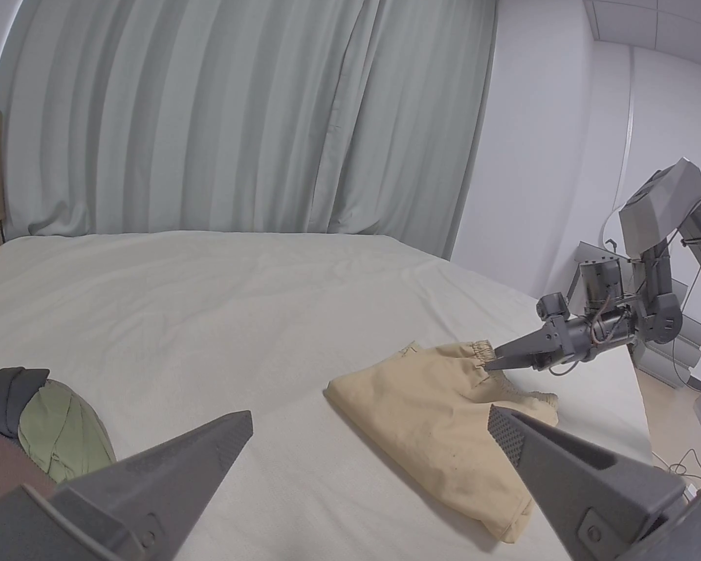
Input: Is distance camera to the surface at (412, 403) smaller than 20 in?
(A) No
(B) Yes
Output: (B)
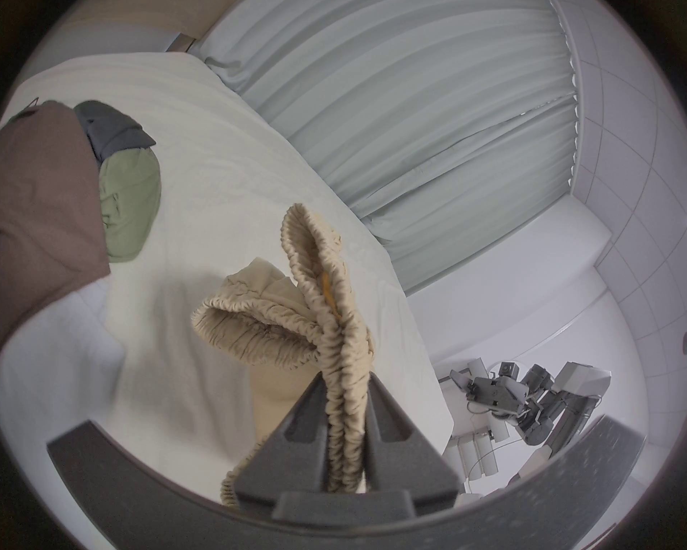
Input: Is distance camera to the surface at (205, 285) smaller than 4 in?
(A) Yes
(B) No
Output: (B)
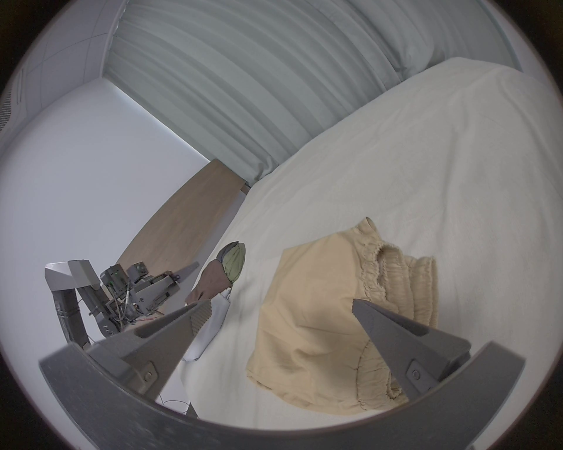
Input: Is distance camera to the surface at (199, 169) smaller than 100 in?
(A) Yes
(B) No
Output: (A)
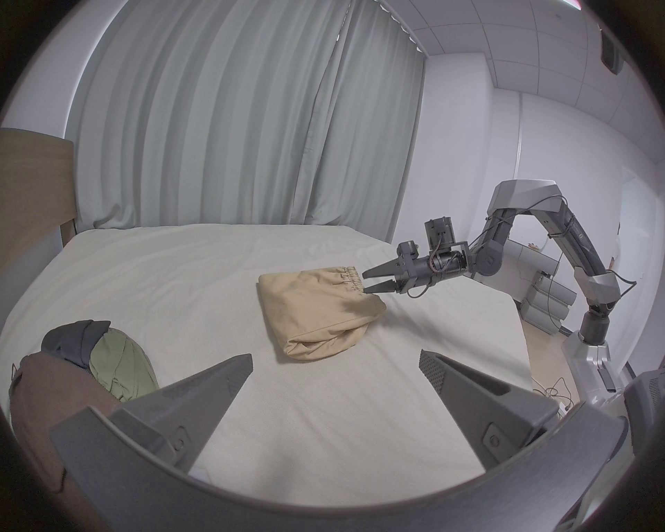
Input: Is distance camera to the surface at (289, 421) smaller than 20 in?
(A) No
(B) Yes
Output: (B)
